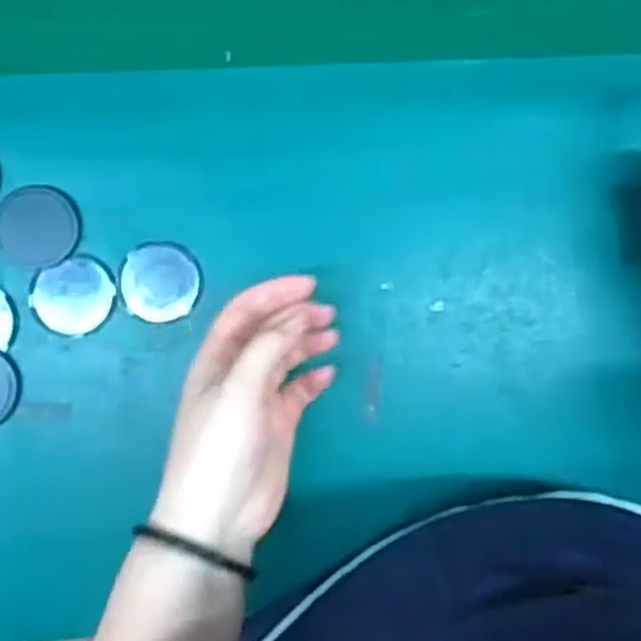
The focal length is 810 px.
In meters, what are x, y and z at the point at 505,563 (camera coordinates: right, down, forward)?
(0.085, 0.110, 0.386)

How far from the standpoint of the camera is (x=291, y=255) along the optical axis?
528 millimetres

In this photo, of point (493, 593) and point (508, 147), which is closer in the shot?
point (493, 593)

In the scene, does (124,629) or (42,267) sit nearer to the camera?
(124,629)

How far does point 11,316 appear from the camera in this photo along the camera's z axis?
20.18 inches

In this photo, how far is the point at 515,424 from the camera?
0.521m

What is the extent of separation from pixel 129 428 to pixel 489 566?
0.783ft

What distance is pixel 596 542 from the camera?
0.399 metres

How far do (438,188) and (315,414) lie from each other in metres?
0.166

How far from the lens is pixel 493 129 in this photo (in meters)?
0.521

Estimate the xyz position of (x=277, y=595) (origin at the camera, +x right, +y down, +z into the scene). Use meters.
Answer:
(-0.024, 0.157, 0.498)

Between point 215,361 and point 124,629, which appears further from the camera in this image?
point 215,361

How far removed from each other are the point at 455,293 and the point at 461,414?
0.250 feet

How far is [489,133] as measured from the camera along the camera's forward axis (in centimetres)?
52.1

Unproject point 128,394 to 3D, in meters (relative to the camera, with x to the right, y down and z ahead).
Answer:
(-0.118, 0.044, 0.518)

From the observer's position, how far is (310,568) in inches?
19.89

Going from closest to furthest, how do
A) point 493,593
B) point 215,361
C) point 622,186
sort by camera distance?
point 493,593 < point 215,361 < point 622,186

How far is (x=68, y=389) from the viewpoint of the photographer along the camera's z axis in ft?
1.699

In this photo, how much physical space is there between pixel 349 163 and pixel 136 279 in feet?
0.510

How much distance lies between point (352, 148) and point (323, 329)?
144 mm

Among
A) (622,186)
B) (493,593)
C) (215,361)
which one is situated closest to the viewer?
(493,593)

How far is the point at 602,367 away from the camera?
528 millimetres

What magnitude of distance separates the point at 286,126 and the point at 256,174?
0.126ft
